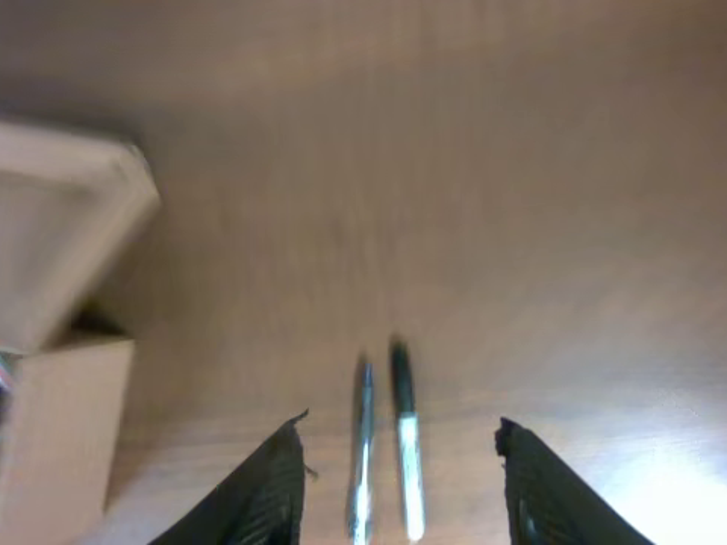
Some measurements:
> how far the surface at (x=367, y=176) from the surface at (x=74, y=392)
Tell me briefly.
A string stretched from the surface at (x=367, y=176) to the surface at (x=74, y=392) would measure 236 millimetres.
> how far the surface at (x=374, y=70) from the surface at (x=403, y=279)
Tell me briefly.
A string stretched from the surface at (x=374, y=70) to the surface at (x=403, y=279) would measure 151 millimetres.
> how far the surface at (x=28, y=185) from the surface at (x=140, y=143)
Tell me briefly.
A string stretched from the surface at (x=28, y=185) to the surface at (x=140, y=143) would measure 85 millimetres.
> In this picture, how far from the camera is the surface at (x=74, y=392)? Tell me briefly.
The surface at (x=74, y=392) lies at roughly 327 millimetres from the camera.
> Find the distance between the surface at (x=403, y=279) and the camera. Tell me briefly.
The distance between the lens and the surface at (x=403, y=279) is 346 millimetres.
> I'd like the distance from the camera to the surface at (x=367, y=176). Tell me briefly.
The camera sees the surface at (x=367, y=176) at a depth of 351 millimetres.
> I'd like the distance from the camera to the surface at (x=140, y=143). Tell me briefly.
Seen from the camera, the surface at (x=140, y=143) lies at a depth of 375 millimetres.
